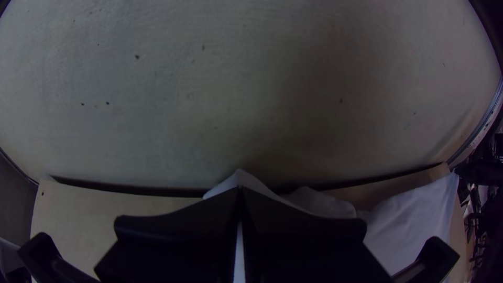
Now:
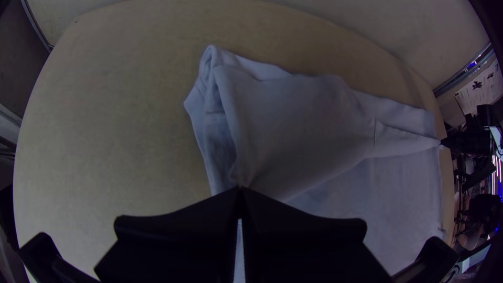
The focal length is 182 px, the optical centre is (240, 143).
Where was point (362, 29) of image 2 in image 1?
[389, 168]
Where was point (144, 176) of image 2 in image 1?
out of view
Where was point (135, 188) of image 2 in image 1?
out of view
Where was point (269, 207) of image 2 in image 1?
on the gripper
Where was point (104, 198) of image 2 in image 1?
out of view
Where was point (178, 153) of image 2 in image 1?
out of view
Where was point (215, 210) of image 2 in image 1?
on the gripper
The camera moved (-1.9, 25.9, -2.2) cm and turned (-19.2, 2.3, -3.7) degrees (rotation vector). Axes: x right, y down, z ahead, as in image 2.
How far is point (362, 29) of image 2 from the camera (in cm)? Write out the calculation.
Match in image 1: (389, 168)
Lens distortion: too large to triangulate
Estimated depth ≈ 30.2 cm
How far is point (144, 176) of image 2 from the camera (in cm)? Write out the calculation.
Match in image 1: out of view, so can't triangulate
Estimated depth ≈ 14.5 cm
